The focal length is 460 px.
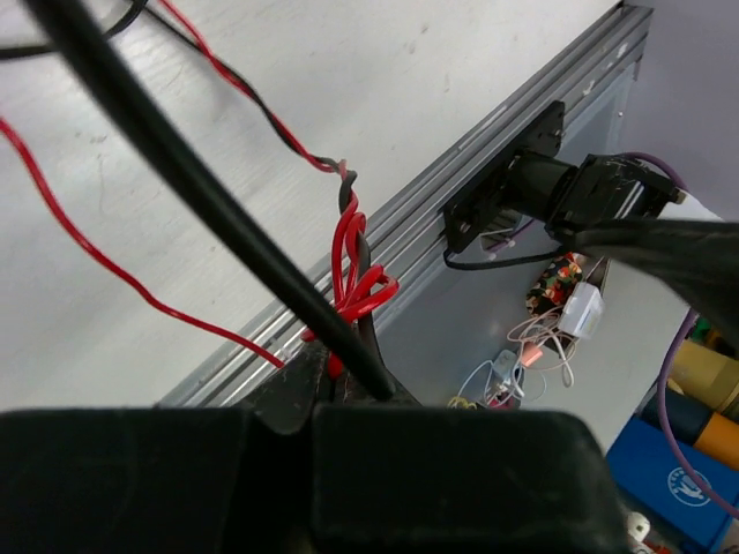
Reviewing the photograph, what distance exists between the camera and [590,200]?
0.393m

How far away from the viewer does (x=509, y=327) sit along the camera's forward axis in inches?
29.24

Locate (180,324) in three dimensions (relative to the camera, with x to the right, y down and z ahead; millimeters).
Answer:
(-111, 27, 278)

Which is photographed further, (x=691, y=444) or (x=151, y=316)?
(x=691, y=444)

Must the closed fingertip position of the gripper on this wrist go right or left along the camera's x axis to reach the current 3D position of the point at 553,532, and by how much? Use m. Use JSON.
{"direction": "right", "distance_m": 0.018}

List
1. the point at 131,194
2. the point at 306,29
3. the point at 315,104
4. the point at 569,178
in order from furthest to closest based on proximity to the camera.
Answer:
the point at 569,178 > the point at 315,104 > the point at 306,29 > the point at 131,194

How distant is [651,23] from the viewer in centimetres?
55.4

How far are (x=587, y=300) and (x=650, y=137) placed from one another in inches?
9.98

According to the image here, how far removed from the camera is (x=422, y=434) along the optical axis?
0.033m

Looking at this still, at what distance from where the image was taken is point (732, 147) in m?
0.585

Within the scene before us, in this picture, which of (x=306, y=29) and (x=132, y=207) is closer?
(x=132, y=207)

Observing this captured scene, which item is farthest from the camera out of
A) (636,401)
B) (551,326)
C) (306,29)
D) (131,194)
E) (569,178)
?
(636,401)

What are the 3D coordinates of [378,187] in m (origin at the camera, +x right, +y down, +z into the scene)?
(0.013, -0.072, 0.349)

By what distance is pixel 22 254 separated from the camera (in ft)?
0.653

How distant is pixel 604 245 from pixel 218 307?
254 millimetres

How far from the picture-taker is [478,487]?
0.031 m

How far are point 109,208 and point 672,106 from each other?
0.694 m

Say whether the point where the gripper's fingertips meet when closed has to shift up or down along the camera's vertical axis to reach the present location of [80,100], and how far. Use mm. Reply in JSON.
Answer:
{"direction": "up", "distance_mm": 92}

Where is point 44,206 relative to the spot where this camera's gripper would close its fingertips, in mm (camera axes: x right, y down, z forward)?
(-133, -50, 47)

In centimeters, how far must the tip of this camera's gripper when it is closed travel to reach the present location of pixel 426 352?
42.8

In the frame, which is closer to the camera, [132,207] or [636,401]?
[132,207]

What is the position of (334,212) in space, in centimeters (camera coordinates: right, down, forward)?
(-1.9, -4.9, 32.8)

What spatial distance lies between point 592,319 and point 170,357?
2.256 ft

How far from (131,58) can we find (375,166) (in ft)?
0.595

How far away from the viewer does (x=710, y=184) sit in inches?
24.98

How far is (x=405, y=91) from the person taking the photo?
321 millimetres

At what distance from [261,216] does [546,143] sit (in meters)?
0.369
